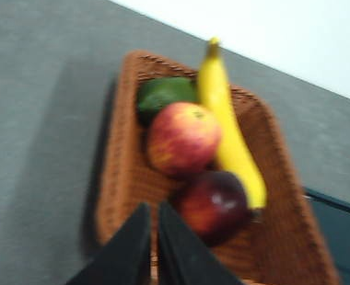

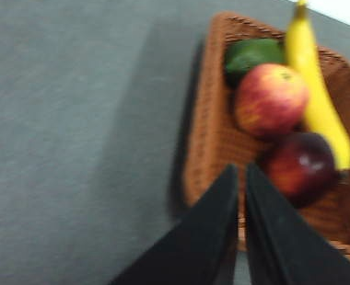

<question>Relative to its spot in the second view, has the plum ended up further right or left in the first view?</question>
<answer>left</answer>
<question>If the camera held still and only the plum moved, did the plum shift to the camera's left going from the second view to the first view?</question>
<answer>yes</answer>
